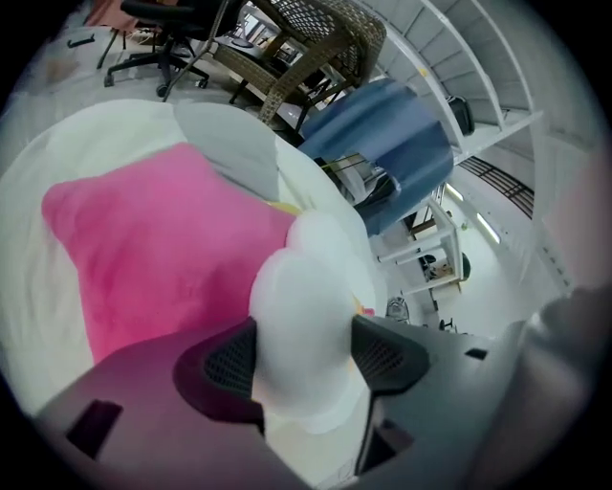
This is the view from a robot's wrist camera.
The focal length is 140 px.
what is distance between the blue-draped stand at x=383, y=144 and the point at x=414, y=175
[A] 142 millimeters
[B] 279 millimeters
A
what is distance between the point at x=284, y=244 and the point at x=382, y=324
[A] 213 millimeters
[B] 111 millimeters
B
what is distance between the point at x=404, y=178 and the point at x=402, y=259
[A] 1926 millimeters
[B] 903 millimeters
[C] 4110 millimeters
A
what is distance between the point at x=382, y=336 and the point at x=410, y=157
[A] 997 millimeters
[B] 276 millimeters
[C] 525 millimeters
C
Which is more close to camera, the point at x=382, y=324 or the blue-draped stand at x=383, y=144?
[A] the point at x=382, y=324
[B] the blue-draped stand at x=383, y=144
A
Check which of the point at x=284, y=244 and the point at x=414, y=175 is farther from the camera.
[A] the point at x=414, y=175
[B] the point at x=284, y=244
A
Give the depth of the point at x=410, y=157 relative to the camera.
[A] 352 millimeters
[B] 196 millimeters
A
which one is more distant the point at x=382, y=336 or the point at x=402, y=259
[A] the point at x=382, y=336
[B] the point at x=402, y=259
B
